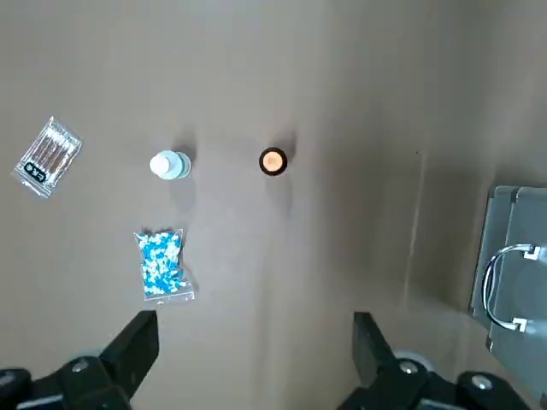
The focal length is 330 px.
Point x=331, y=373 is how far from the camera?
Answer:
The camera is 25.0 inches from point x=331, y=373.
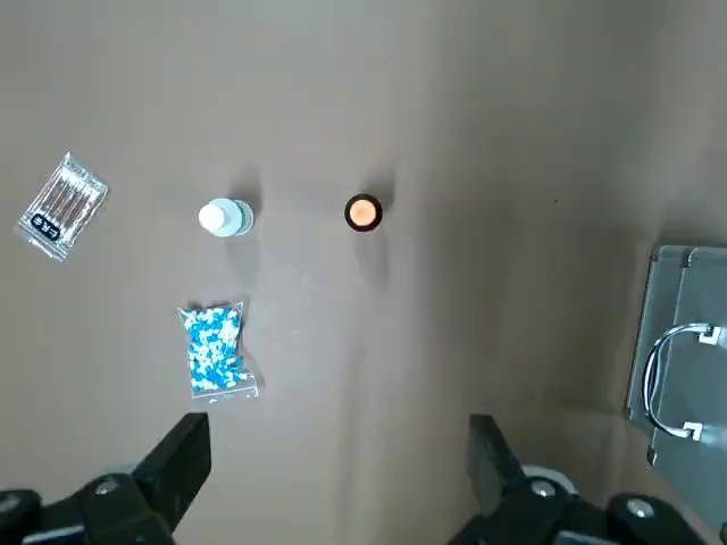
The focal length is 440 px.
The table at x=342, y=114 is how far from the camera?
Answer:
The camera is 22.6 inches from the table at x=342, y=114.
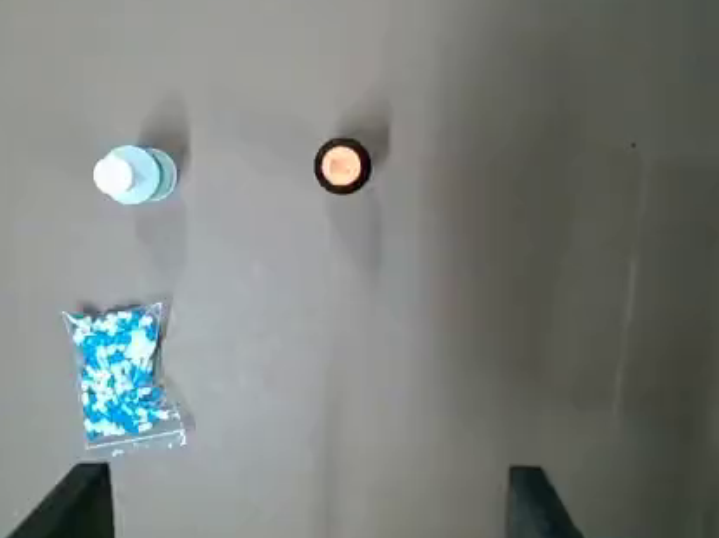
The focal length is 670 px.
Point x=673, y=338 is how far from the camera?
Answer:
The camera is 24.1 inches from point x=673, y=338.
